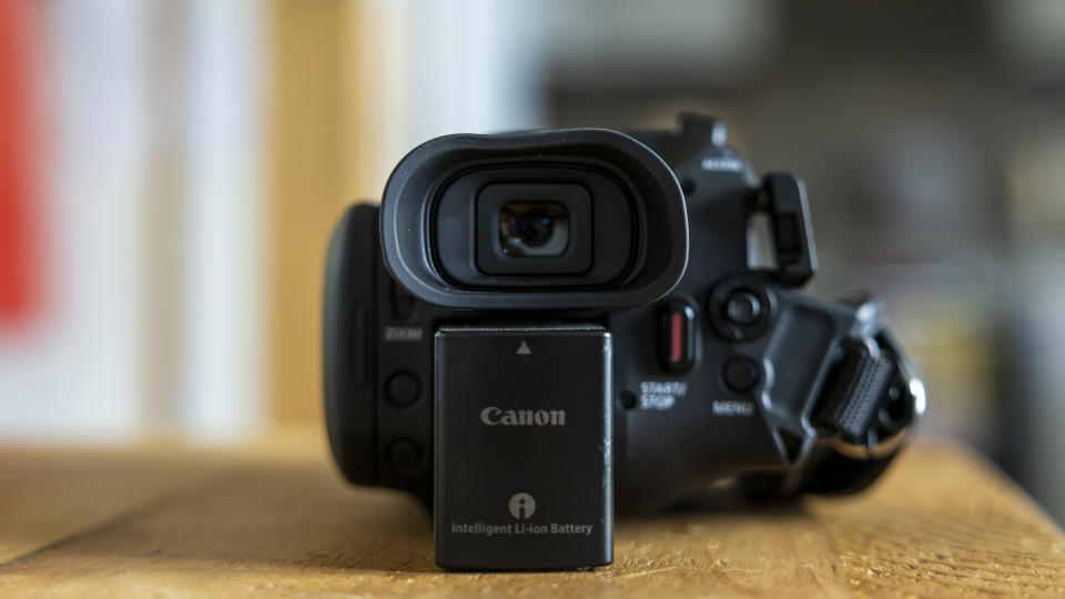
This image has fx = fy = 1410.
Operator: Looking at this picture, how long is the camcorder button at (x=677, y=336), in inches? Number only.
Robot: 0.7
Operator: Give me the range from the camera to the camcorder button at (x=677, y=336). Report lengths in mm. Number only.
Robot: 342
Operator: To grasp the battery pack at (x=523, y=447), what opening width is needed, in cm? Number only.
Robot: 3.8
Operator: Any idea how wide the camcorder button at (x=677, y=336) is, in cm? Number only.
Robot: 0.9
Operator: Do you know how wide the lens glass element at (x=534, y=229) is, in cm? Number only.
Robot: 1.6
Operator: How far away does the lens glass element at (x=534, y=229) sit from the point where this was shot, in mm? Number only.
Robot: 331
